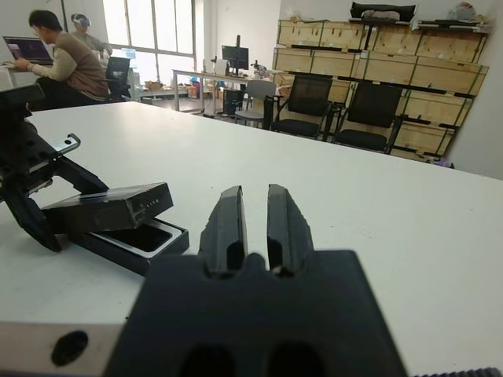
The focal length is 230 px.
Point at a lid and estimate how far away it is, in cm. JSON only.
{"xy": [110, 206], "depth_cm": 19.2}
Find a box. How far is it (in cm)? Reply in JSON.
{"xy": [149, 239], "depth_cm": 21.0}
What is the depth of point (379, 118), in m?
2.320
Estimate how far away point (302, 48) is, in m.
2.775
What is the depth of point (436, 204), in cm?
38.2
